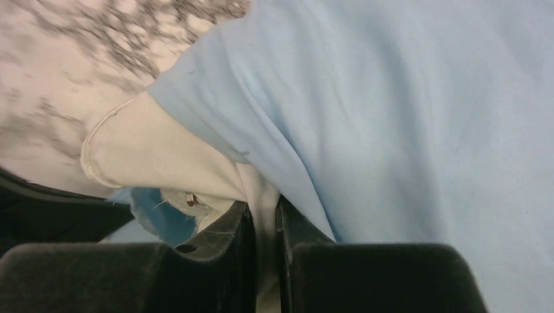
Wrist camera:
How far back from the lens is the plump cream-white fabric pillow near (x=150, y=150)? Report lengths in inches.
=> 5.8 inches
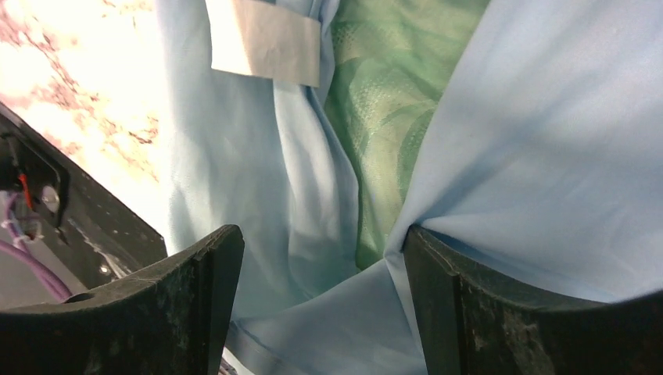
How far back from the lens is the white tag near (x=266, y=39)? Report lengths in inches.
=> 5.5 inches
